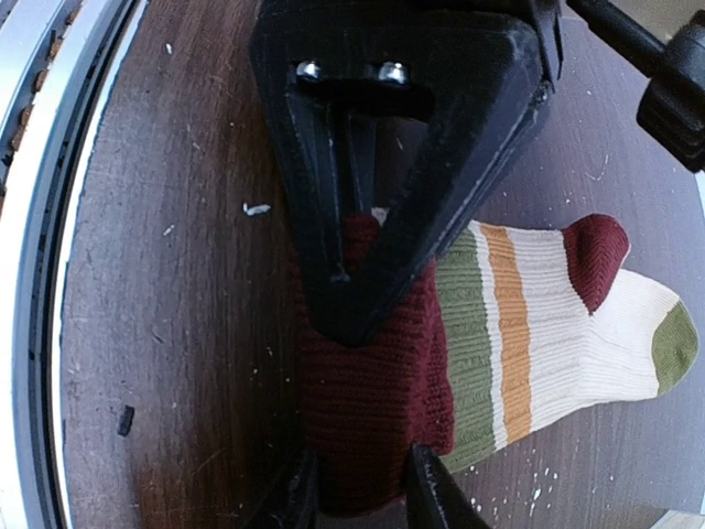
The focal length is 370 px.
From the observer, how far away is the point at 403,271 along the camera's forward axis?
80 millimetres

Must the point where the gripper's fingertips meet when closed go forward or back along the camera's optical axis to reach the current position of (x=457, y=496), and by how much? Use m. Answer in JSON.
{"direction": "back", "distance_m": 0.028}

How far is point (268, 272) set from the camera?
0.104 m

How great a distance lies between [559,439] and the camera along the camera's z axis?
0.497 ft

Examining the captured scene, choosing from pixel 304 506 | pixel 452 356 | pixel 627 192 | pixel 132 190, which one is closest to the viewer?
pixel 304 506

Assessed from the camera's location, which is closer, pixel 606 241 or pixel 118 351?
pixel 118 351

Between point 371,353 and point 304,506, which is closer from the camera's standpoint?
point 304,506

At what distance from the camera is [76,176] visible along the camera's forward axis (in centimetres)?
8.3

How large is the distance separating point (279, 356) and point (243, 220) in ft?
0.131

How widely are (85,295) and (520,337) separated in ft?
0.481

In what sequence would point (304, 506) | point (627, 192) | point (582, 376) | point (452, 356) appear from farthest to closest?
point (627, 192) > point (582, 376) > point (452, 356) > point (304, 506)

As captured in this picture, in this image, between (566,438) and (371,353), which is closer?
(371,353)

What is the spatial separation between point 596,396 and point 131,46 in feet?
0.826

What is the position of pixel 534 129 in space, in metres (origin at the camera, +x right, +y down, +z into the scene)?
(0.045, -0.034, 0.084)

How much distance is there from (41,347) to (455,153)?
0.110 metres

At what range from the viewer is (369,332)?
88mm

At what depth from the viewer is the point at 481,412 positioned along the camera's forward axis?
121 millimetres

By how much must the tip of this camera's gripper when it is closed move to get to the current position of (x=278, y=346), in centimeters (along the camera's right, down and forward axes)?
(-2.4, -3.1, 1.0)

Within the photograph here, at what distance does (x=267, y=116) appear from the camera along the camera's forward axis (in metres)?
0.084

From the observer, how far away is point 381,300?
0.084m

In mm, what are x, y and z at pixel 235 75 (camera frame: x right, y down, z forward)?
(-41, -62, 109)

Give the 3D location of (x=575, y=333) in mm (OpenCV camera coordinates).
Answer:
(99, 33, 149)

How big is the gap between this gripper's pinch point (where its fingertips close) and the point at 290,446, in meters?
0.022

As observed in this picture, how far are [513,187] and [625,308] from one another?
102 mm

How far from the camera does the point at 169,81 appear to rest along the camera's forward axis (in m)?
0.098

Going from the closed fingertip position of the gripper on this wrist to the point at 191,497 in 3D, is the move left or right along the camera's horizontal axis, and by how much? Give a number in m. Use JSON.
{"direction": "left", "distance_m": 0.048}

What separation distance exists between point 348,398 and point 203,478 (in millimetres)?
48
